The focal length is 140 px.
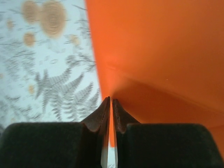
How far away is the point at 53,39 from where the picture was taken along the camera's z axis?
0.189 metres

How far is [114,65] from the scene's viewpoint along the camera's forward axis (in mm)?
160

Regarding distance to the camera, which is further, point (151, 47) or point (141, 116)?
point (141, 116)

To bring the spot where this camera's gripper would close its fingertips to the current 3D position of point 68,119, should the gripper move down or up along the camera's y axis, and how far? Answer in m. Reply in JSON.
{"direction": "down", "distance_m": 0.037}

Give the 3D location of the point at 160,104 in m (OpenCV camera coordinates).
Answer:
(0.052, 0.023, 0.150)

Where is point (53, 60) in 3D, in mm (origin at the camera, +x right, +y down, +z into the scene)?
(-86, -33, 198)

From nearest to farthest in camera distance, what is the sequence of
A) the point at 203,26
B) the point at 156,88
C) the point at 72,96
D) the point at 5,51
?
the point at 203,26 → the point at 156,88 → the point at 72,96 → the point at 5,51

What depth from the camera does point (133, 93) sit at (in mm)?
158

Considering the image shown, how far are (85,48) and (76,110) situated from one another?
0.092 meters

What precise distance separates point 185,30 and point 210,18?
20mm

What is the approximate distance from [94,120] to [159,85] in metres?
0.087

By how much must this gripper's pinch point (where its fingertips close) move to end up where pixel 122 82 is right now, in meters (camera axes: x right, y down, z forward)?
(0.013, -0.020, 0.011)

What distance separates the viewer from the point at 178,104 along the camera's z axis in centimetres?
14.3

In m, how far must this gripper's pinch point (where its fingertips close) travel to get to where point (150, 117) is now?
0.050

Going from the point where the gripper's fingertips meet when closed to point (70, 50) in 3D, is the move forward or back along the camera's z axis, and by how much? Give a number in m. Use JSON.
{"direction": "forward", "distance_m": 0.034}

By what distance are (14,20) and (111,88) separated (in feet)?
0.608

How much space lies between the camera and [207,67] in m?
0.126

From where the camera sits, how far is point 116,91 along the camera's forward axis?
165 mm

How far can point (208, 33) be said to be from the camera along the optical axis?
0.119 metres

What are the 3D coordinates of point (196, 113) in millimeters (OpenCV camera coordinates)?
(86, 31, 139)

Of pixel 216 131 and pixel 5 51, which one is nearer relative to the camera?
pixel 216 131

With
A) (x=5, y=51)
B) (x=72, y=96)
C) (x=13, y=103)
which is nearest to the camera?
(x=72, y=96)

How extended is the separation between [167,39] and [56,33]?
5.58 inches

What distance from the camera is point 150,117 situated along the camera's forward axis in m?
0.157

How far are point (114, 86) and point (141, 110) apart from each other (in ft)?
0.139

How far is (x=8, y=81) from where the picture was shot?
24.9 centimetres

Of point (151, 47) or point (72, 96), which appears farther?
point (72, 96)
